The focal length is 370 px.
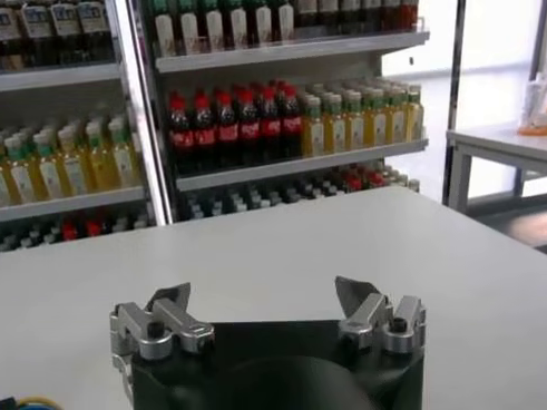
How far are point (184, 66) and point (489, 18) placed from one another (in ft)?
5.61

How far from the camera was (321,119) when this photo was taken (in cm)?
122.3

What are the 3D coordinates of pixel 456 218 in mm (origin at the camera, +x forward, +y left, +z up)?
(573, -277, -21)

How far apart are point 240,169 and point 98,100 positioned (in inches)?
24.43

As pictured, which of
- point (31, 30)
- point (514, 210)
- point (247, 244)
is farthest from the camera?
point (514, 210)

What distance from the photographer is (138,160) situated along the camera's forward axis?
3.317 ft

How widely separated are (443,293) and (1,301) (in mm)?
536

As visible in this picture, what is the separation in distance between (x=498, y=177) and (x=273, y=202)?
5.819 ft

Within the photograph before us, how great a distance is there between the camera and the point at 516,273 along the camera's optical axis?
0.43 meters

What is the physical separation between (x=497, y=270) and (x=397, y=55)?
138.6cm

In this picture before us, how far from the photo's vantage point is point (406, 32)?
121.3 cm

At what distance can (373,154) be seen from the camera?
127.0cm

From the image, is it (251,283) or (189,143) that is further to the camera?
(189,143)

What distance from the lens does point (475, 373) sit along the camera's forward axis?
0.31m

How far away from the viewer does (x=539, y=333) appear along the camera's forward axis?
343 millimetres

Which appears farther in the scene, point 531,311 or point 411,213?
point 411,213

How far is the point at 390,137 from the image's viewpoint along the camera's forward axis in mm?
1295

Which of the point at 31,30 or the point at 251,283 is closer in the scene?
the point at 251,283

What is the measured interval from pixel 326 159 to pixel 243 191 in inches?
13.70

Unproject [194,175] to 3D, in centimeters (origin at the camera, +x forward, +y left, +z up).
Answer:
(115.0, 24.9, 9.3)

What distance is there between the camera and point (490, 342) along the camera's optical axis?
0.34m

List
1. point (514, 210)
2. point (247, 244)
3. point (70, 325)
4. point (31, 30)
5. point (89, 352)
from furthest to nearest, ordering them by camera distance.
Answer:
point (514, 210) > point (31, 30) > point (247, 244) > point (70, 325) > point (89, 352)

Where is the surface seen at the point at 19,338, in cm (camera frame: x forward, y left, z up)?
(38.3, 27.6, -14.4)
